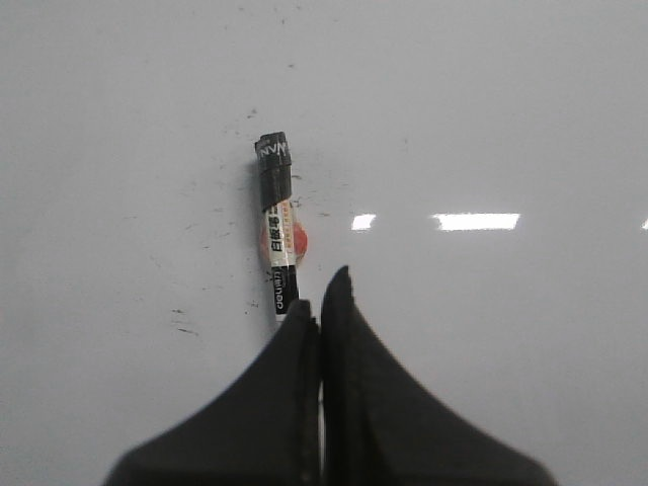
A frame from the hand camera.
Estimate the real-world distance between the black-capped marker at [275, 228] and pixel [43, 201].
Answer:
About 16.5cm.
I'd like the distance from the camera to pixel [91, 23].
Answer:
Roughly 33.8cm.
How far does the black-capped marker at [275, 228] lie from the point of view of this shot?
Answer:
About 29.4cm from the camera.
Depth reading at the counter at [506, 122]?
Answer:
Roughly 33.2cm.
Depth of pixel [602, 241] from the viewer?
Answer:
32.5cm from the camera.
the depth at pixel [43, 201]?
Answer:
Its depth is about 33.4cm.
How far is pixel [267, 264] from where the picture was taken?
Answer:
Approximately 32.4cm.
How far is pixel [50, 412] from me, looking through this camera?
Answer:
Pixel [50, 412] sits about 33.5cm away.
